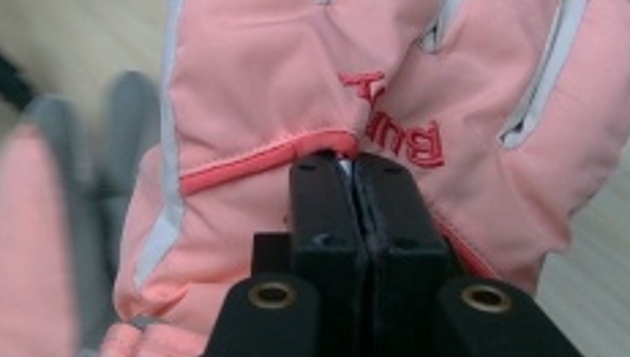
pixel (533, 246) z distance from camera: 119 mm
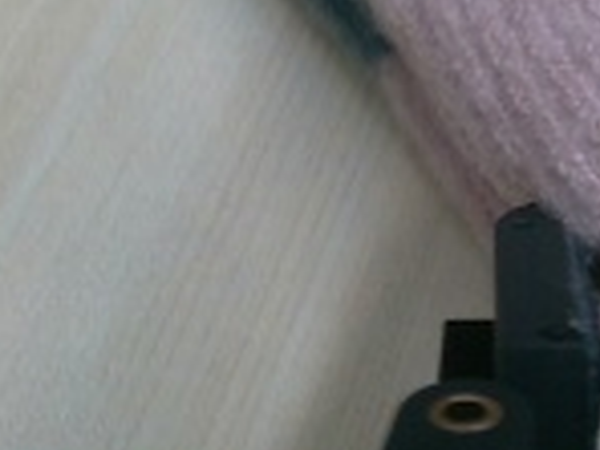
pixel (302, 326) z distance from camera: 130 mm
